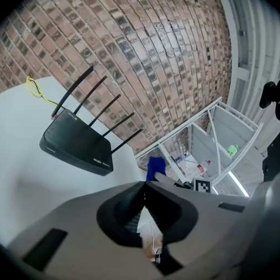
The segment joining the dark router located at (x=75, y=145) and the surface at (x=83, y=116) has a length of 0.28 metres.
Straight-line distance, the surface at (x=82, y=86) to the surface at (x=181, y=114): 0.88 metres.
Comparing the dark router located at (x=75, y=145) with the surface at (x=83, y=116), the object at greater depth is the surface at (x=83, y=116).
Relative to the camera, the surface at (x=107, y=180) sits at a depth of 0.31 metres.
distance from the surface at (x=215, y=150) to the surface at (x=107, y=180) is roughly 0.96 metres
